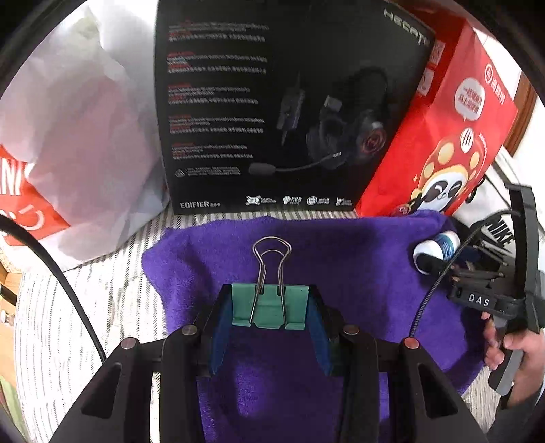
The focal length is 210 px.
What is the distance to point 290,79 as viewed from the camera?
0.367 feet

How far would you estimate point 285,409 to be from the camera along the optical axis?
0.110 m

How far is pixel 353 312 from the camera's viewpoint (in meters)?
0.163

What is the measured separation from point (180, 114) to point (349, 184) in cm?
17.3

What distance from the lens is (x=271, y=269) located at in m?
0.160

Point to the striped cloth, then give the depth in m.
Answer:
(102, 306), 0.131 m

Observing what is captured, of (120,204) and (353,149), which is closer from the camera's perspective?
(120,204)

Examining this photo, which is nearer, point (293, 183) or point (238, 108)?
point (238, 108)

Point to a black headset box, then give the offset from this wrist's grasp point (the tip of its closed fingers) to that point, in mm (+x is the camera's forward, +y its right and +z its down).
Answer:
(290, 102), offset (-4, 15, -131)

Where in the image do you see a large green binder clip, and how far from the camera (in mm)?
(270, 306), 106 mm

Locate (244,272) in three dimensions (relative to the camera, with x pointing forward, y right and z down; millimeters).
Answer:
(161, -19, 28)

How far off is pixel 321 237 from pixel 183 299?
121 millimetres

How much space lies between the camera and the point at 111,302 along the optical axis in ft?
0.447

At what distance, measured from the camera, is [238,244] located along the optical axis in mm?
158

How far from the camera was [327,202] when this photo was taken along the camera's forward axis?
0.223 m

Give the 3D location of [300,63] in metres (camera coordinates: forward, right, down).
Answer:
(0.102, 0.021, -0.115)

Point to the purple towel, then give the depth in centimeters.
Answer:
[358, 272], 18.6 centimeters

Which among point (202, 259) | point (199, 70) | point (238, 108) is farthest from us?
point (202, 259)

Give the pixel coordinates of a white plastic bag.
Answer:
[78,136]

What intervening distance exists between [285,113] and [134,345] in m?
0.164

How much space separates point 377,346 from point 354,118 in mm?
162

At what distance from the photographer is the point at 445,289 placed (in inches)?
7.42
